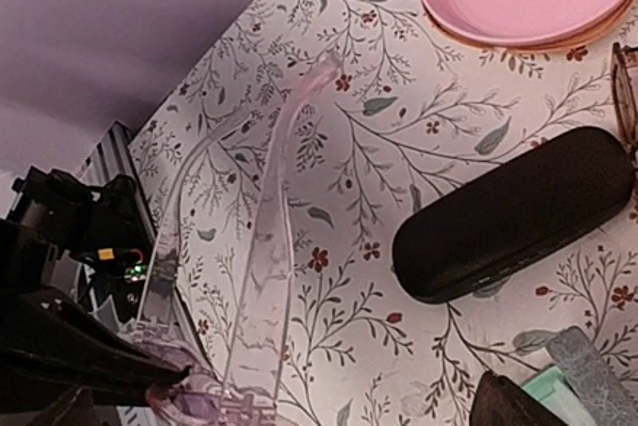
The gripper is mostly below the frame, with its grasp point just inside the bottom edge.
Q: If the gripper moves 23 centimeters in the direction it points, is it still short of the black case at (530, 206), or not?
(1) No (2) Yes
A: 1
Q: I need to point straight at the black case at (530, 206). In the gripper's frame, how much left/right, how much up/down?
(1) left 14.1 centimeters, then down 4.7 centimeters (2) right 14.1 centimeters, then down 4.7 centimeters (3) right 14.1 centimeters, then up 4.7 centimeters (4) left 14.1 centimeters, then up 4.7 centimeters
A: 2
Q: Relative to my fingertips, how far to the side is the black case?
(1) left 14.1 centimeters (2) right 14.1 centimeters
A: 2
